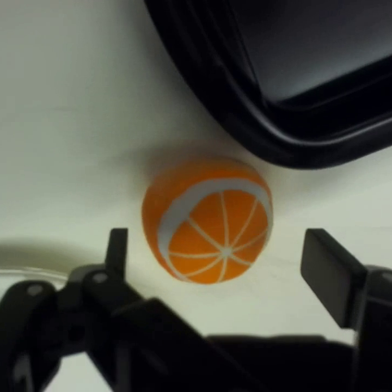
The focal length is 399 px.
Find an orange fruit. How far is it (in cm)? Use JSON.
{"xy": [210, 226], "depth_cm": 15.8}
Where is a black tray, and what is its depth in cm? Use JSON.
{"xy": [339, 55], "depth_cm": 16.2}
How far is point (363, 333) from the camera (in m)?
0.09
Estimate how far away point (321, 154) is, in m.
0.15
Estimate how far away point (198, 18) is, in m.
0.14
